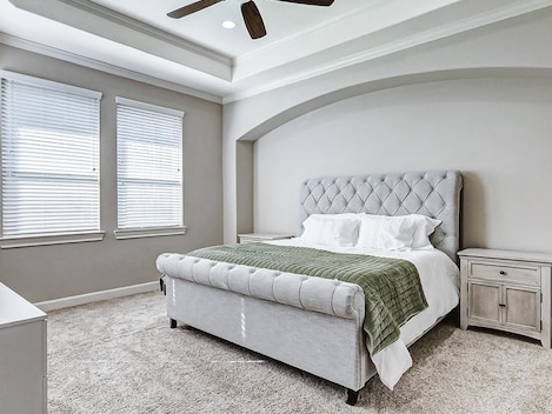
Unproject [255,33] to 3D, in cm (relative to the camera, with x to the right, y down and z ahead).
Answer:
(-18, -151, 313)

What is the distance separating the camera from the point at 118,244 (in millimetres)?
4498

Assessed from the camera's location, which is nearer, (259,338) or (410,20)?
(259,338)

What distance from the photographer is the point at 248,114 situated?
5.39 m

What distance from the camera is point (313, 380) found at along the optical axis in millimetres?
2506

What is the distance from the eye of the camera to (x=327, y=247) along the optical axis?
397 centimetres

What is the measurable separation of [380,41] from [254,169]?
2787 millimetres

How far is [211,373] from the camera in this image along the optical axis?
101 inches

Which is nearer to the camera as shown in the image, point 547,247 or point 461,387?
point 461,387

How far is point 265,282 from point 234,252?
825mm

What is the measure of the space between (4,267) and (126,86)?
99.1 inches

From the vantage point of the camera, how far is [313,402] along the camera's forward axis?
224 centimetres

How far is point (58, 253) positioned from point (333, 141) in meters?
3.65

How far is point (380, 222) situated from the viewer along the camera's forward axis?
4.01 m

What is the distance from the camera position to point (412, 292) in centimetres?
282

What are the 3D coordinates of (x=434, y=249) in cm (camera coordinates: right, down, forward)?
(157, 42, 377)

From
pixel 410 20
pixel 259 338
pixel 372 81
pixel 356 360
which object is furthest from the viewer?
pixel 372 81

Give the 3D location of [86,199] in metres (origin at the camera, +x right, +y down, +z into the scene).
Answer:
(-2.25, -0.09, 4.18)

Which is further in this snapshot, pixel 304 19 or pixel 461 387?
pixel 304 19

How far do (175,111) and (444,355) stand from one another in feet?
14.1

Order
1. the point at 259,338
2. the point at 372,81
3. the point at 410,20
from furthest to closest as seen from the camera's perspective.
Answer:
the point at 372,81
the point at 410,20
the point at 259,338

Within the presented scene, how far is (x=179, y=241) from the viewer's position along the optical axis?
205 inches

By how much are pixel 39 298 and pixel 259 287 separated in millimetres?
2745
